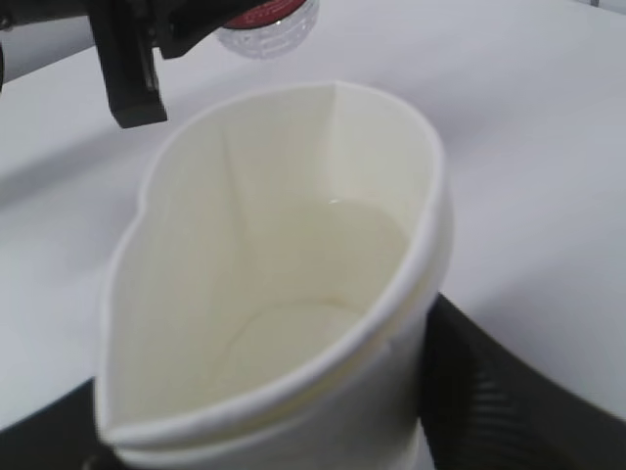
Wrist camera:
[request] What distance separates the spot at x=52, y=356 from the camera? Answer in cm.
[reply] About 26.1 centimetres.
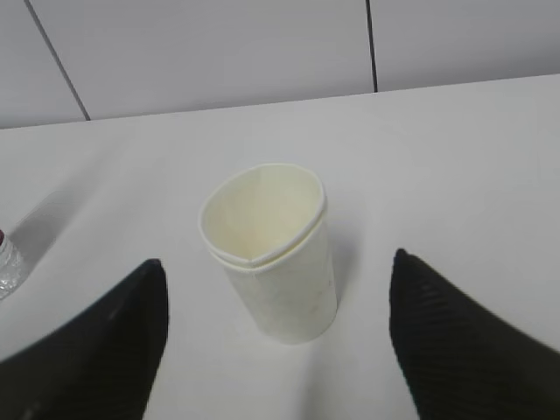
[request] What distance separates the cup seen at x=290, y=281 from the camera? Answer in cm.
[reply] About 21.1 centimetres.
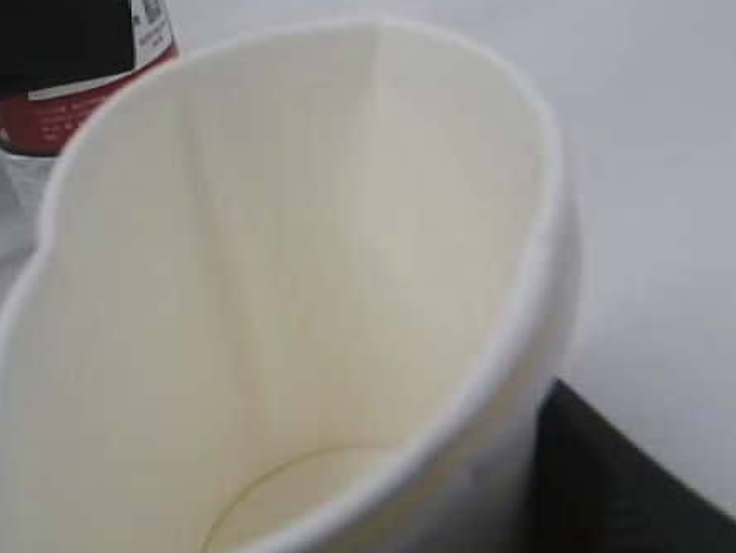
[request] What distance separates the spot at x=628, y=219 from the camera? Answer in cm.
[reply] About 25.1 centimetres.
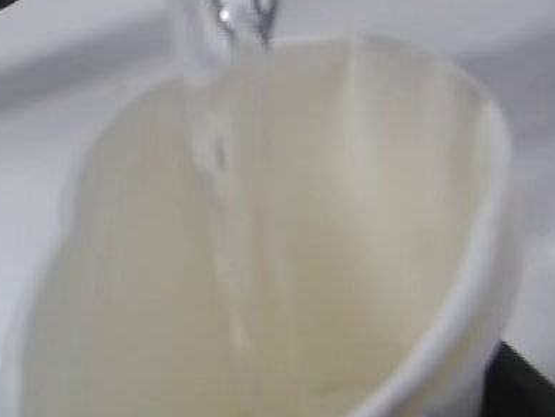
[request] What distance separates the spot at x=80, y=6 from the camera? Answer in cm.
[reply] About 51.7 centimetres.
